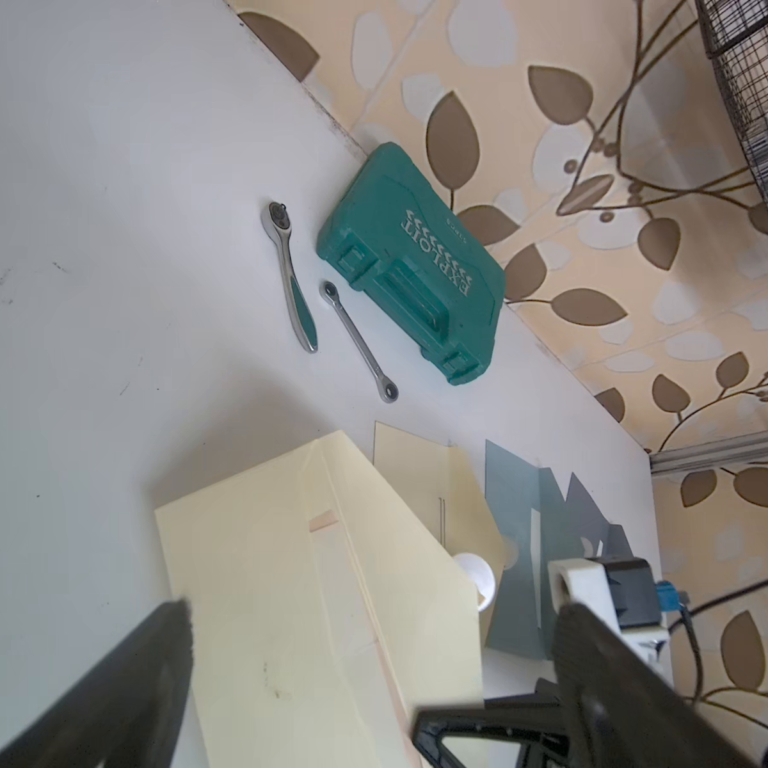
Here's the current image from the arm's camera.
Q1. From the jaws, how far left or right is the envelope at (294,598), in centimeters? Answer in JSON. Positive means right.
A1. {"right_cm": -4.6}

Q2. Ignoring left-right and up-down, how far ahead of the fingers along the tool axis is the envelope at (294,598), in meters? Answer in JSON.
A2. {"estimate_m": 0.105}

